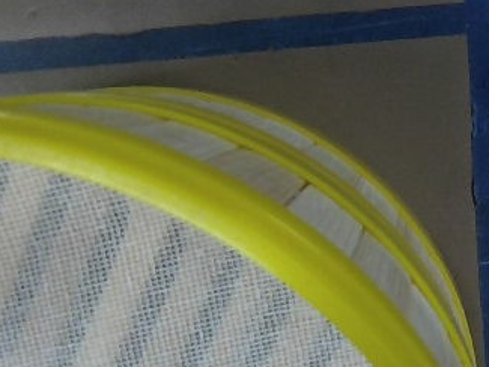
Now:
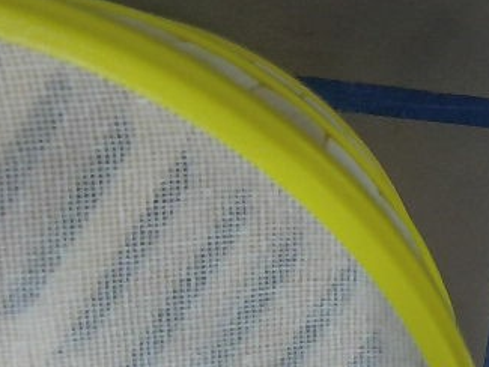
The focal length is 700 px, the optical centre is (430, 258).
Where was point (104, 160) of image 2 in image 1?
moved
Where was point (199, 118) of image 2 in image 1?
moved
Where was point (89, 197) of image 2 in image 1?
moved
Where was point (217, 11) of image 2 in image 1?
out of view
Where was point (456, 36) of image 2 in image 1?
out of view
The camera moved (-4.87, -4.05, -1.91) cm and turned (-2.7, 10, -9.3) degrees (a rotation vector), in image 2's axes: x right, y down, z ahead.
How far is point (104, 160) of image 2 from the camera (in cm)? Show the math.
Same point in image 1: it moved, so can't triangulate
Estimated depth ≈ 14.0 cm
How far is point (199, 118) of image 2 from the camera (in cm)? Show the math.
Same point in image 1: it moved, so can't triangulate
Estimated depth ≈ 10.3 cm
